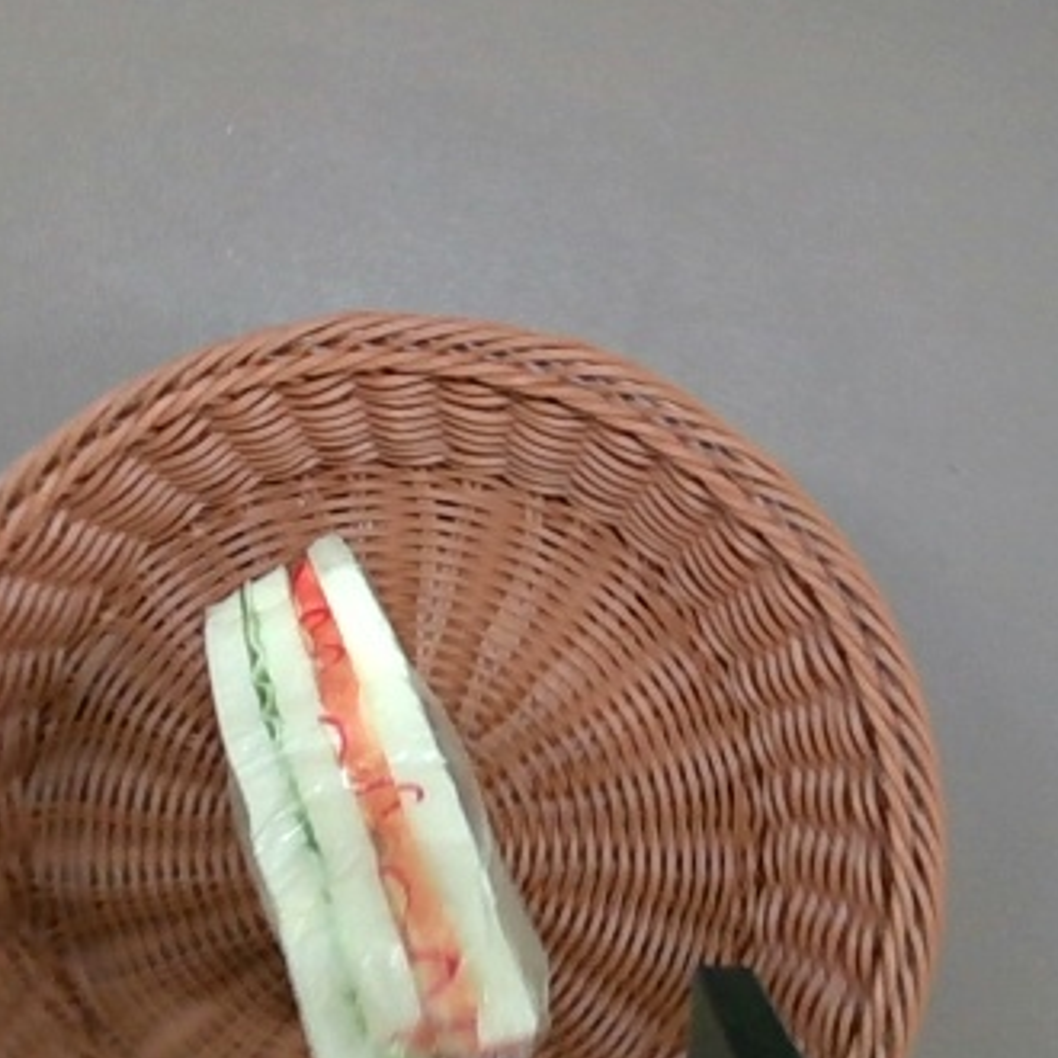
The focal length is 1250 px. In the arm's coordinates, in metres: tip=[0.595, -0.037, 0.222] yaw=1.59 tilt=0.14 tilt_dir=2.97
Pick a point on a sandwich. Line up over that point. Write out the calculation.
Sandwich: pixel (370, 825)
Going straight down, the gripper lands at: (356, 803)
Error right in the image ≈ 0.004 m
Error up in the image ≈ -0.004 m
Image right, in the arm's axes = (cos(yaw), sin(yaw)) = (cos(1.59), sin(1.59)) = (-0.019, 1.000)
Image up, in the arm's axes = (-sin(yaw), cos(yaw)) = (-1.000, -0.019)
Move = error right · image right + error up · image up = 0.004 · (-0.019, 1.000) + (-0.004) · (-1.000, -0.019) = (0.004, 0.004) m
Target = tip + move = (0.595, -0.037) + (0.004, 0.004) = (0.599, -0.033) m
Distance to move = √(0.004² + 0.004²) = 0.006 m
Lined up before moving (within 0.02 m)? 0.006 < 0.02, so yes
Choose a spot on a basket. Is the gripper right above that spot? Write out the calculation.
Basket: pixel (742, 700)
Going straight down, the gripper lands at: (356, 803)
Error right in the image ≈ 0.113 m
Error up in the image ≈ 0.013 m
Image right, in the arm's axes = (cos(yaw), sin(yaw)) = (cos(1.59), sin(1.59)) = (-0.019, 1.000)
Image up, in the arm's axes = (-sin(yaw), cos(yaw)) = (-1.000, -0.019)
Move = error right · image right + error up · image up = 0.113 · (-0.019, 1.000) + 0.013 · (-1.000, -0.019) = (-0.015, 0.113) m
Target = tip + move = (0.595, -0.037) + (-0.015, 0.113) = (0.580, 0.076) m
Distance to move = √((-0.015)² + 0.113²) = 0.114 m
Lined up (within 0.02 m)? 0.114 ≥ 0.02, so no
